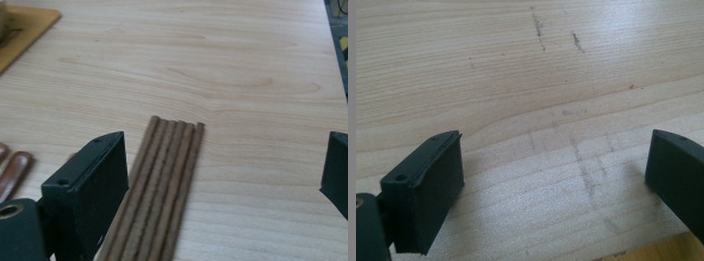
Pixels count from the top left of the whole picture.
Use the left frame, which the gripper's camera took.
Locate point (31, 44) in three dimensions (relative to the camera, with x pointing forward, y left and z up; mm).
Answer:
(298, 154, 94)

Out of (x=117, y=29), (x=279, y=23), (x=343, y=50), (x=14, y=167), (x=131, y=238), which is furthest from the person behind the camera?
(x=343, y=50)

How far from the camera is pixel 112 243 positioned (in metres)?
0.155

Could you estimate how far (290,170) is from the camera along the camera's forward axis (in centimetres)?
17.4

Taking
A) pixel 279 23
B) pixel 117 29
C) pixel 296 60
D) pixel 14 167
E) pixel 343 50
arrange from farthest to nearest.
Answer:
pixel 343 50
pixel 117 29
pixel 279 23
pixel 296 60
pixel 14 167

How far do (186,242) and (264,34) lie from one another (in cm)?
22.9

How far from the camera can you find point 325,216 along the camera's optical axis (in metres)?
0.153

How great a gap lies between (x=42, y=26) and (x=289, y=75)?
28.1 cm

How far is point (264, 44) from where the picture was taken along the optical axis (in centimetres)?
26.2

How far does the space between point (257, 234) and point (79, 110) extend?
0.173m

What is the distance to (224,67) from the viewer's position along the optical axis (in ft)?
0.809

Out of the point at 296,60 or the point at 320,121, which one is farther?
the point at 296,60

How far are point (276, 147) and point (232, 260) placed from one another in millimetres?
86

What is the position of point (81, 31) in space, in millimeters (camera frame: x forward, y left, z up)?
(308, 105, 114)

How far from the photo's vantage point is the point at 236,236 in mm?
153

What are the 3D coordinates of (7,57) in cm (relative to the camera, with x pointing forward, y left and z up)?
(28.2, 16.8, 7.4)

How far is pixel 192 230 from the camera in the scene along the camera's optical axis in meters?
0.158

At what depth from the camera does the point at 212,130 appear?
0.663 feet

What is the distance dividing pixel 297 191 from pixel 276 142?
0.040m

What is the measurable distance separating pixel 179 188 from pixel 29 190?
104mm

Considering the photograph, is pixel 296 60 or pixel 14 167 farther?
pixel 296 60

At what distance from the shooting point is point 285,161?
0.586ft

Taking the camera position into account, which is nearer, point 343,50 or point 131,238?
point 131,238
